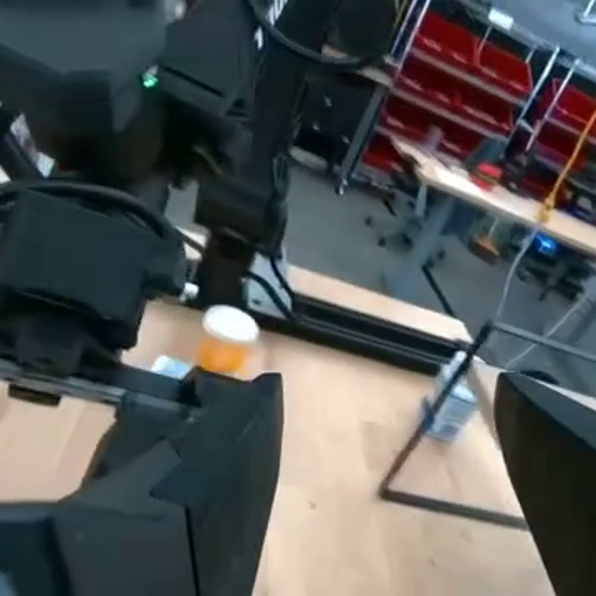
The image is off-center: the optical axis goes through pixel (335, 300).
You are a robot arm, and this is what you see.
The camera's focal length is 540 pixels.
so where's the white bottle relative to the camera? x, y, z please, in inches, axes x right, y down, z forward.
(4.6, 4.2, 20.6)
